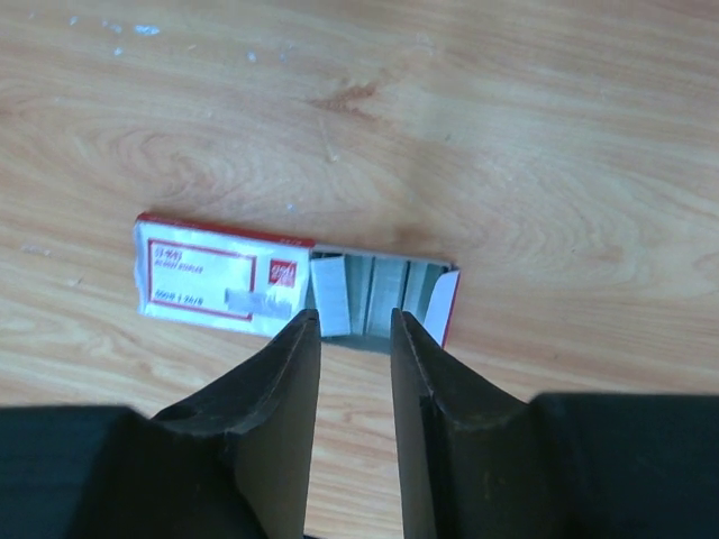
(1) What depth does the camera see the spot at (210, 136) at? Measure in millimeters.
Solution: 176 mm.
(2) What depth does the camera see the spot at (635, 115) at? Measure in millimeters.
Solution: 161 mm.
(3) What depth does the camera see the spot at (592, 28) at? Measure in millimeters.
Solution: 154 mm.
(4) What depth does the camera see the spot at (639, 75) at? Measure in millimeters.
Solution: 157 mm.
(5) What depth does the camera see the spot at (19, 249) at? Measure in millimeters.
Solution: 199 mm.
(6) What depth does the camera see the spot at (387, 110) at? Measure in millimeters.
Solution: 168 mm.
